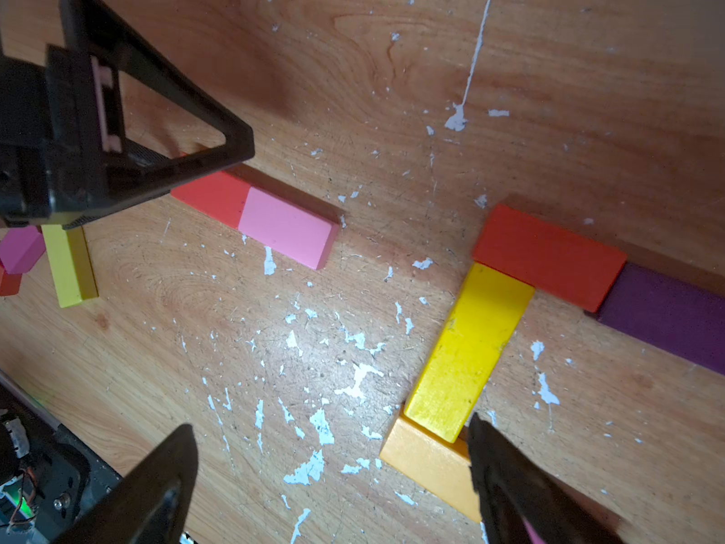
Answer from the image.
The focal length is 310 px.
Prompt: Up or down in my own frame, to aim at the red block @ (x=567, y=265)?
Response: It's up.

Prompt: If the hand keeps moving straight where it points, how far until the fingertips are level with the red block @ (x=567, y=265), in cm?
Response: 6.8 cm forward.

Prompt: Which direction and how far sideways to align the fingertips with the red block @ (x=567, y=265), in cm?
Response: Around 11.0 cm to the right.

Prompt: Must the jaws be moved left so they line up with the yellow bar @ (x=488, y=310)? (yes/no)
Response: no

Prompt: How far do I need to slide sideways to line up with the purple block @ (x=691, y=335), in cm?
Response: About 15.5 cm to the right, I think.

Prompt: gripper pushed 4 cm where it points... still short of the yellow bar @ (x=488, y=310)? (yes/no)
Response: yes

